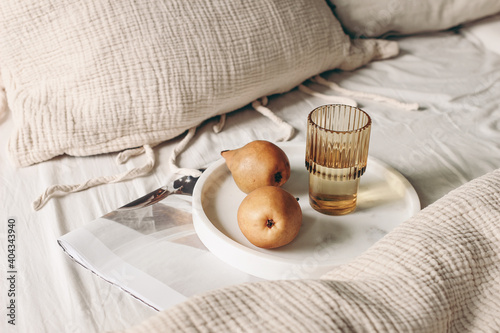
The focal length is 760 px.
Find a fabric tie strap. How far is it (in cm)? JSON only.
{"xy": [97, 180], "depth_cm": 97.4}
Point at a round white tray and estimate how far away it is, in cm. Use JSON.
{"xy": [315, 228], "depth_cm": 86.8}
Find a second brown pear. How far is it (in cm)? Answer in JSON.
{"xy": [257, 165], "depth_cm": 89.0}
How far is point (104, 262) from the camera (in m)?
0.840
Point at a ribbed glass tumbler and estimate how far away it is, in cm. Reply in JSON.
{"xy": [336, 156], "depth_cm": 86.4}
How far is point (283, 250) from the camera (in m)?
0.832
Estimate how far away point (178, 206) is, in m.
0.933
